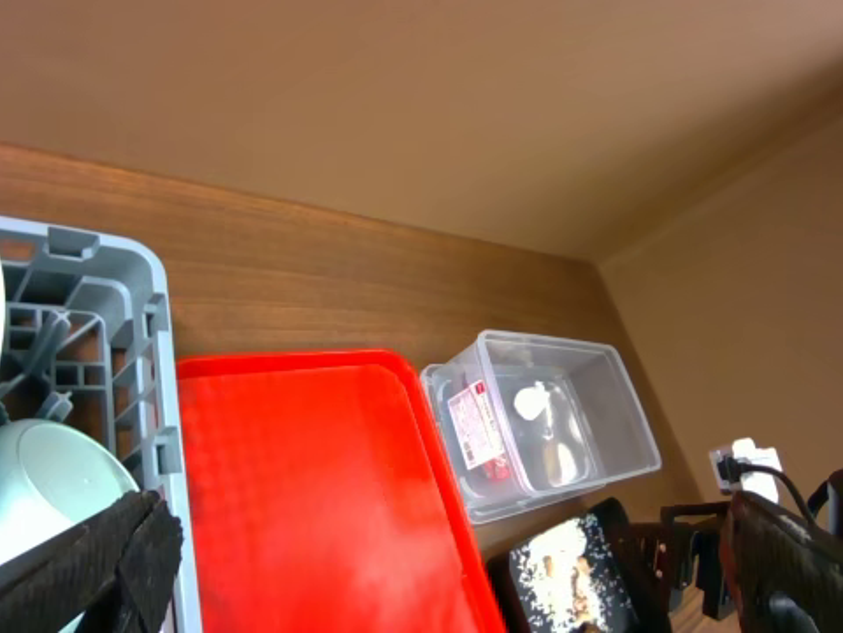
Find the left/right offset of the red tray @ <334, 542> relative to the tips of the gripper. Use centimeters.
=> left: 10.0 cm
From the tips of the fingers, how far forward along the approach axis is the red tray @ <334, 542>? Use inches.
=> 11.3 in
